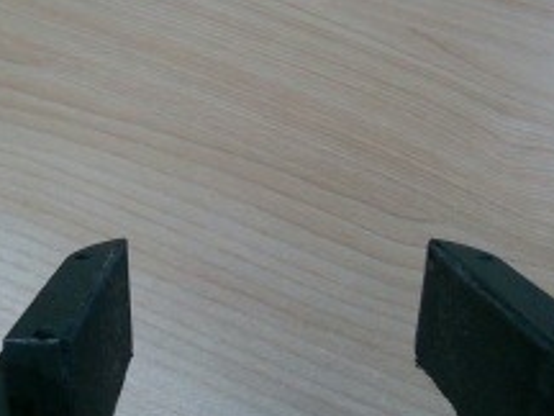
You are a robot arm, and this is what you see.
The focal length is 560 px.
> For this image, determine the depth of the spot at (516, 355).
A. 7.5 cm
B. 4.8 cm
A
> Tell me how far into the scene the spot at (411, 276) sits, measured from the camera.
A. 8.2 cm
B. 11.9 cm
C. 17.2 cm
C
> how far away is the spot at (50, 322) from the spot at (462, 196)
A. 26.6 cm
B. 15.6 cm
B
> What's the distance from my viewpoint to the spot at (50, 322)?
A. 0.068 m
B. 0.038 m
A
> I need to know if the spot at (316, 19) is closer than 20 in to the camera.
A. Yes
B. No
A
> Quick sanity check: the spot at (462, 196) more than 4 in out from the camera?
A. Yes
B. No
A
